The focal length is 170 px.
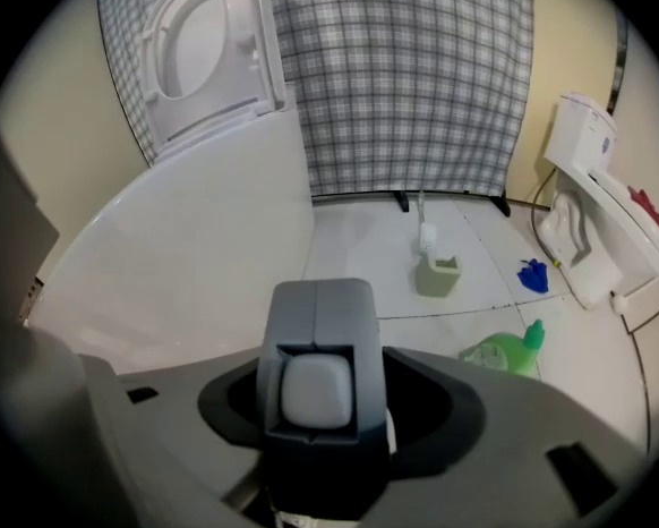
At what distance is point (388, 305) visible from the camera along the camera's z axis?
44.4 centimetres

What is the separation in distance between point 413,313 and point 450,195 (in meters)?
0.694

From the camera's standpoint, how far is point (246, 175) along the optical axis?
9.19 inches

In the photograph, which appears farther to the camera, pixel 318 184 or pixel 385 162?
pixel 318 184

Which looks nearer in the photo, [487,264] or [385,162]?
[487,264]

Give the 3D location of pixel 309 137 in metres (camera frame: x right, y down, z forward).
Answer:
(-0.078, -0.471, 0.551)

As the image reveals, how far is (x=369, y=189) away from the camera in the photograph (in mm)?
709

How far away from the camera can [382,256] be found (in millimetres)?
551

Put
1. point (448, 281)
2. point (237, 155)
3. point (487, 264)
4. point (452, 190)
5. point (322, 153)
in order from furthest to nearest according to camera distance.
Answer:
point (452, 190) > point (322, 153) > point (487, 264) > point (448, 281) > point (237, 155)

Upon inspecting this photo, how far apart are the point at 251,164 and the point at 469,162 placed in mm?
827

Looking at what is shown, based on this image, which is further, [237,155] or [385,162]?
[385,162]

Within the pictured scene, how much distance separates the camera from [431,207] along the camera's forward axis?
68.2 centimetres

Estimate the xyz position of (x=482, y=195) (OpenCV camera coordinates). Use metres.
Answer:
(0.805, -0.366, 0.672)

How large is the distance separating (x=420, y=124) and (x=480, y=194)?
519 millimetres

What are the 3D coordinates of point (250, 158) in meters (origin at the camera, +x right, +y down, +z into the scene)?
(-0.126, -0.168, 0.234)

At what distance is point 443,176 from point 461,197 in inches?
8.48

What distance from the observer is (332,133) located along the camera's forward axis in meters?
0.534

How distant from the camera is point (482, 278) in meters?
0.437

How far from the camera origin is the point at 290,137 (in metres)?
0.359

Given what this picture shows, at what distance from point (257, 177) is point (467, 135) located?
30.27 inches

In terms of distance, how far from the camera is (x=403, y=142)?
531 mm

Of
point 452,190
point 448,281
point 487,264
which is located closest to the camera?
point 448,281

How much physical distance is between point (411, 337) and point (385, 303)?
11.4 centimetres
